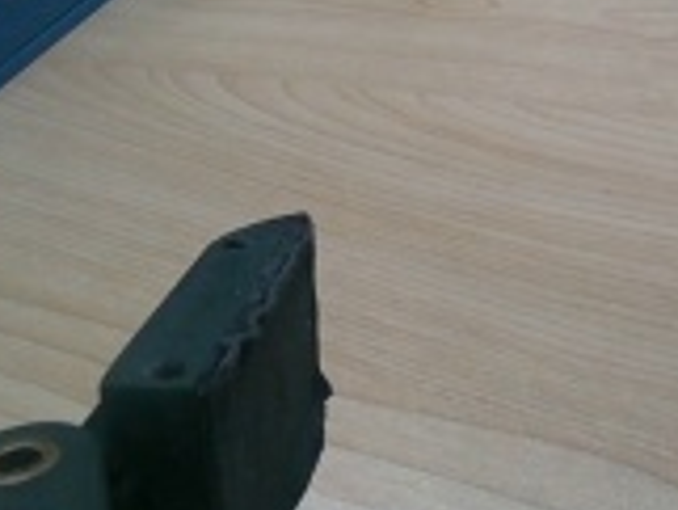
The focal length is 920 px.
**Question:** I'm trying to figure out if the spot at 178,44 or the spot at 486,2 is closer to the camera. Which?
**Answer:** The spot at 486,2

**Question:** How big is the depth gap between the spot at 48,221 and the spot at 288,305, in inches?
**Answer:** 8.0 in

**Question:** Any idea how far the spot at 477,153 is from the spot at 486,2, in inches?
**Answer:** 3.2 in

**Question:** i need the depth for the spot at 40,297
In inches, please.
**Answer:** 10.5 in

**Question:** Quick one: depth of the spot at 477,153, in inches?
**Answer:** 9.6 in

